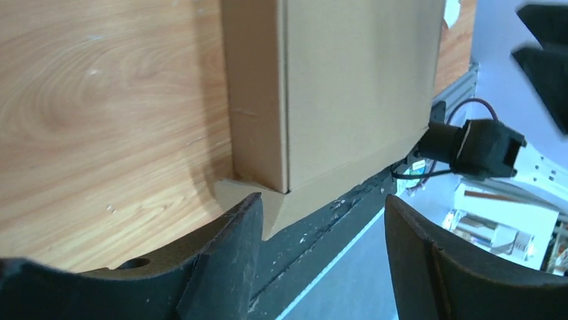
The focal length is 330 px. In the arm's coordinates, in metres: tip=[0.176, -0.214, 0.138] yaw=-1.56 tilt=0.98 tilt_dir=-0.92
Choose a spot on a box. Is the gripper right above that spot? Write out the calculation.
Box: at (332, 35)
Spot straight below the gripper: (175, 138)
Offset right in the image ≈ 0.097 m
Offset up in the image ≈ 0.068 m
Image right, in the arm's axes = (cos(yaw), sin(yaw)) = (cos(-1.56), sin(-1.56)) = (0.011, -1.000)
Image up, in the arm's axes = (-sin(yaw), cos(yaw)) = (1.000, 0.011)
Move = offset right × image right + offset up × image up = 0.097 × (0.011, -1.000) + 0.068 × (1.000, 0.011) = (0.069, -0.096) m
Target = tip + move = (0.176, -0.214) + (0.069, -0.096) = (0.245, -0.310) m
Length of the move = √(0.069² + (-0.096)²) = 0.118 m
Lined up (within 0.02 m)? 0.118 ≥ 0.02, so no
